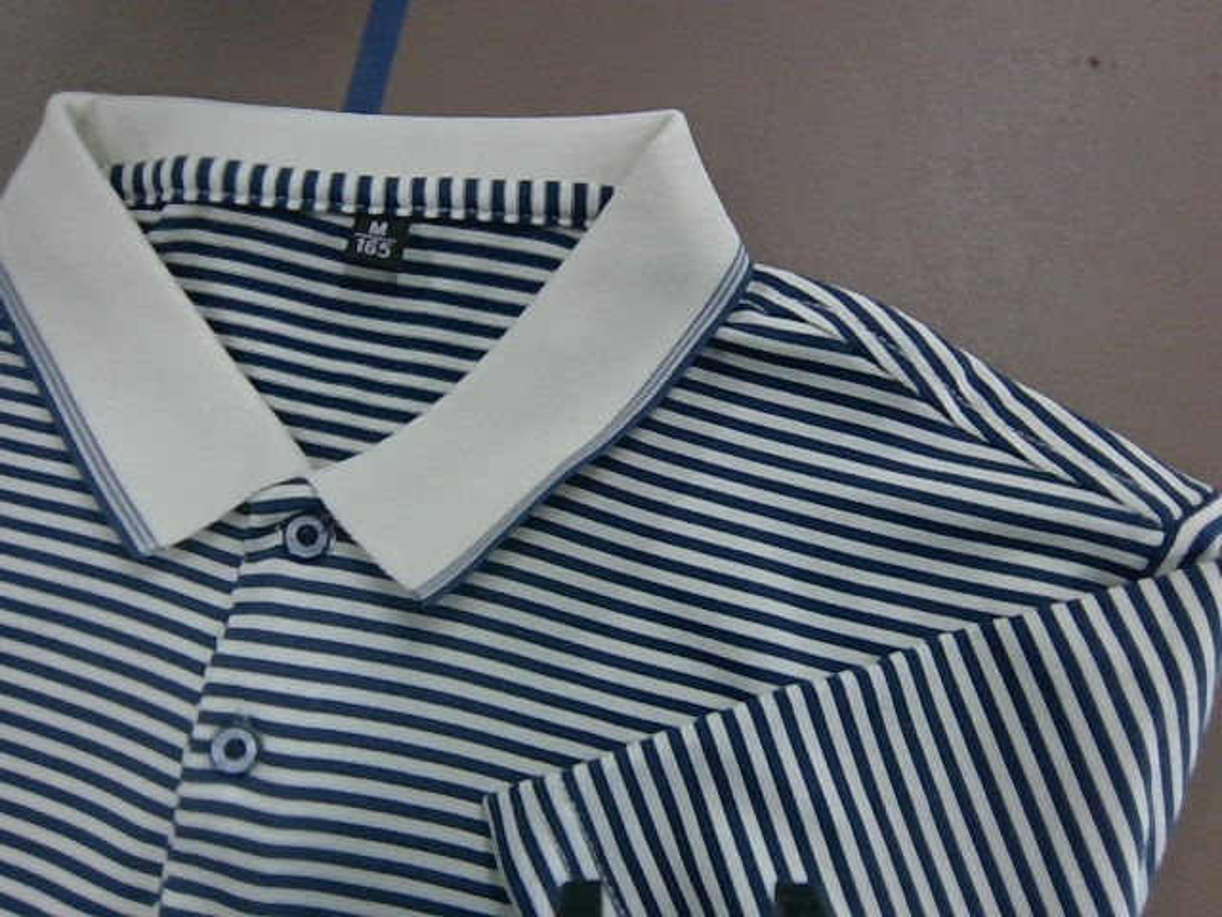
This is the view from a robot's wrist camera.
the small black label located at 375,239 physical width: 0.5 in
